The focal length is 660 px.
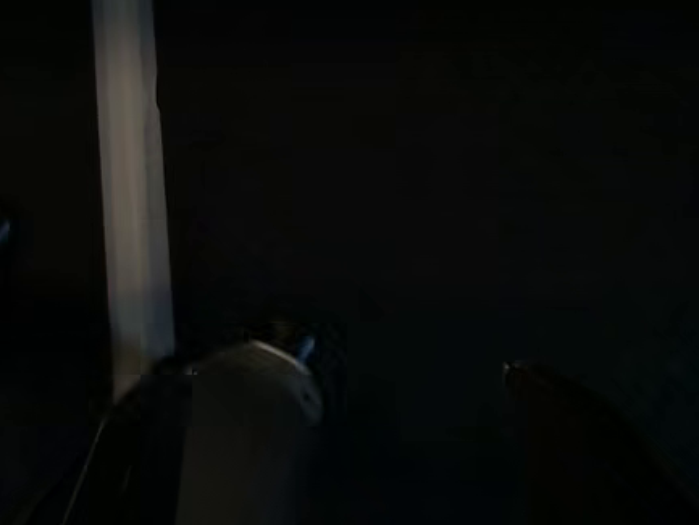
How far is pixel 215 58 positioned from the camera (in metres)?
0.610

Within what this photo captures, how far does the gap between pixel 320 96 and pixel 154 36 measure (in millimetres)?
166

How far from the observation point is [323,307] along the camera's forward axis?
0.613m

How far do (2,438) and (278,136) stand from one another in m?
0.390

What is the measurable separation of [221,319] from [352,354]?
128 millimetres

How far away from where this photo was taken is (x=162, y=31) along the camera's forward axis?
60.7 cm

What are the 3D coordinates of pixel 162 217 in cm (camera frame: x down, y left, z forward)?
(-4.3, 17.7, 60.6)

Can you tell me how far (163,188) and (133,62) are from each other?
0.122 meters

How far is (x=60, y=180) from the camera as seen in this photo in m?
0.602

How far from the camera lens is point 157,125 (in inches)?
23.90

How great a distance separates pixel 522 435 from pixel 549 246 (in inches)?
21.74

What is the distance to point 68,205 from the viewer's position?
23.69 inches

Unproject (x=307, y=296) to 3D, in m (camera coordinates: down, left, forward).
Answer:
(0.032, 0.040, 0.613)

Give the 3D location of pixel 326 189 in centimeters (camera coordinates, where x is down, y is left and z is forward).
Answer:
(-6.8, 2.2, 61.4)

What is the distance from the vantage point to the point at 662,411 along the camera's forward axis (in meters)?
0.642

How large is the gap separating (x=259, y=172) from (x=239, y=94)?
0.075m

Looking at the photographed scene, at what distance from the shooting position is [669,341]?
64.3 cm

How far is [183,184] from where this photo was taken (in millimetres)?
608
